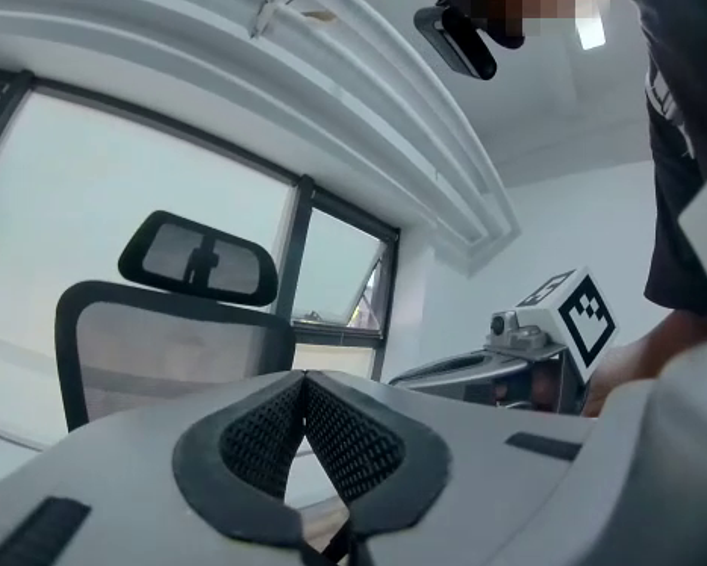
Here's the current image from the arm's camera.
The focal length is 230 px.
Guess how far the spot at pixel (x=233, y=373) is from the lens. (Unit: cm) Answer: 46.9cm
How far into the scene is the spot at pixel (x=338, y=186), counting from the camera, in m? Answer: 1.355m
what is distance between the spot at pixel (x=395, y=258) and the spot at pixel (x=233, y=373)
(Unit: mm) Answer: 1587mm
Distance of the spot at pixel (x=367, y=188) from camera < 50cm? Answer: no
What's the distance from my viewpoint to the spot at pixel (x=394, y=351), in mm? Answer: 1709mm
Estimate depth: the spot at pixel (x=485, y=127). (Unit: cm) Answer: 228.9cm
